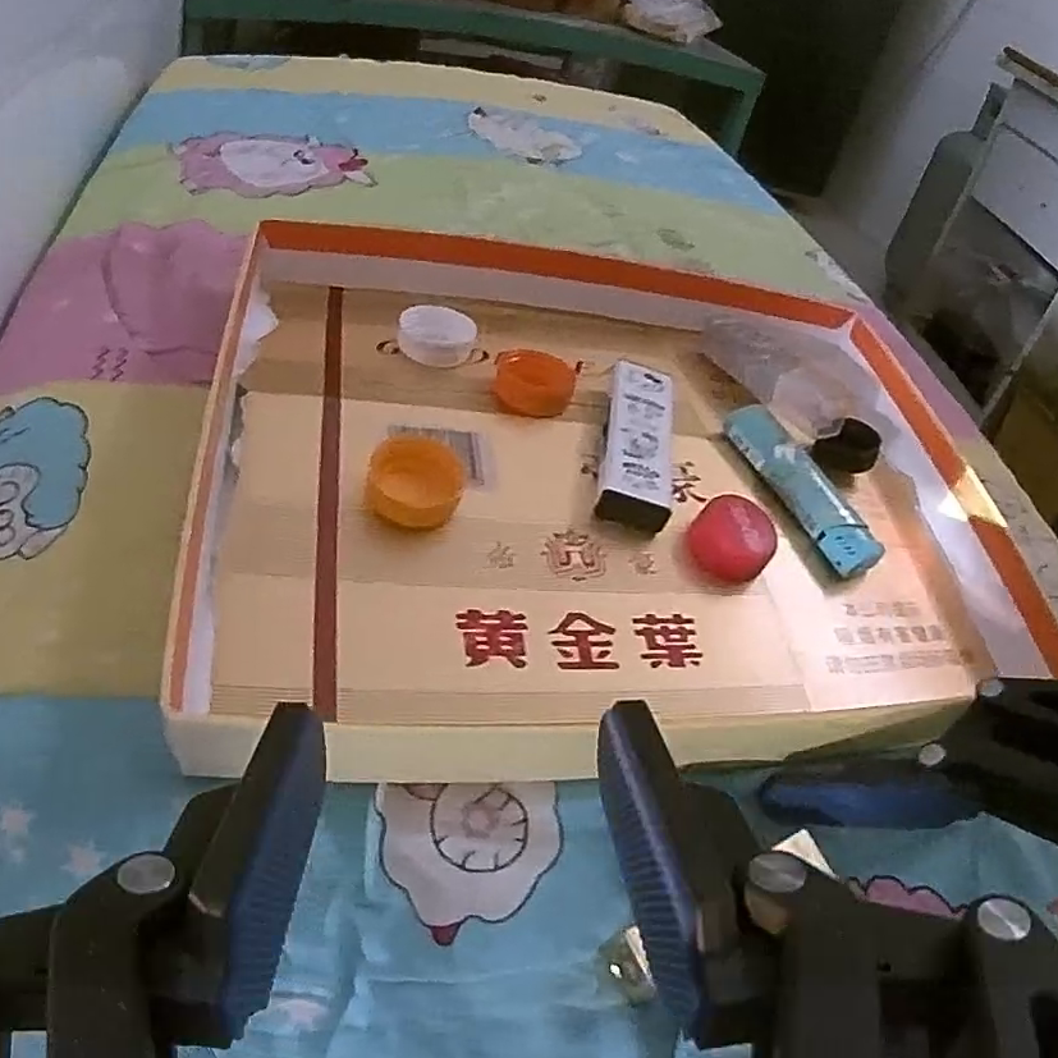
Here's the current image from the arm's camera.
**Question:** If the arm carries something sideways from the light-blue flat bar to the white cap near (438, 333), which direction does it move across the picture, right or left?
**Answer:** left

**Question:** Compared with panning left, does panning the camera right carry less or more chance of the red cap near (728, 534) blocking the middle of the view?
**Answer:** more

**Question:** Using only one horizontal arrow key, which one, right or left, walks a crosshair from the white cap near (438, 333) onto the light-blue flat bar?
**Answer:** right

